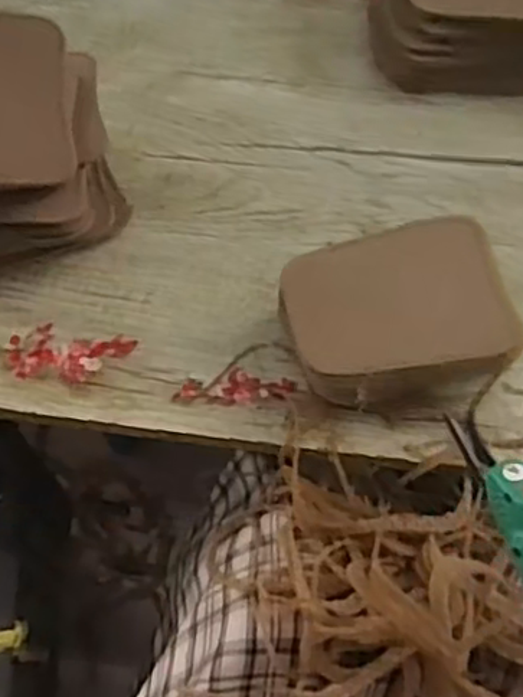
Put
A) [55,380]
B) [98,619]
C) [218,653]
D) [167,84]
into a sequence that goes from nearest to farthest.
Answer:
[218,653] → [55,380] → [167,84] → [98,619]

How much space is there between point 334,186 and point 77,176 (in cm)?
17.0

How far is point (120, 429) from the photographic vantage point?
0.47 metres

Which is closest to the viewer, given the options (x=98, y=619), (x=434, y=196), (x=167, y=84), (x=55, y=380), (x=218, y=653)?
(x=218, y=653)

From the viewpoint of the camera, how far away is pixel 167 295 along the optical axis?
0.51 m

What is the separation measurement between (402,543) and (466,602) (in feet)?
0.15

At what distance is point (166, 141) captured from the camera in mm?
574

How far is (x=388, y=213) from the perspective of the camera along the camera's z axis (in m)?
0.54

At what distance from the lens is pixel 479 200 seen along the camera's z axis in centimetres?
53.3

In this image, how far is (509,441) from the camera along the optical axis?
46.1cm

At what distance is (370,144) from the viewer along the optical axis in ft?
1.86

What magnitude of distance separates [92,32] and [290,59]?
15.0cm

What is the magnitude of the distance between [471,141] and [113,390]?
0.29 meters

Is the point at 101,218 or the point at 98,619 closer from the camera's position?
the point at 101,218

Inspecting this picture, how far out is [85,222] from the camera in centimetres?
49.4

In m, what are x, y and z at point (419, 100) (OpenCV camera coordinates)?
(0.111, -0.175, 0.581)

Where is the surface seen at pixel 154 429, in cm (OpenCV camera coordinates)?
(-5.8, 4.5, 47.0)

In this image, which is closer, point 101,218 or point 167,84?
point 101,218

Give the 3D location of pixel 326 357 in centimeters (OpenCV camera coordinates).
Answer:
(3.4, 0.5, 43.6)

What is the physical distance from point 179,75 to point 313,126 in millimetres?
110

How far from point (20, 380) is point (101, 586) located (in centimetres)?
53.7

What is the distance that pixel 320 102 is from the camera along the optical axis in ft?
1.93

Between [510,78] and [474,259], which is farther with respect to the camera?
[510,78]
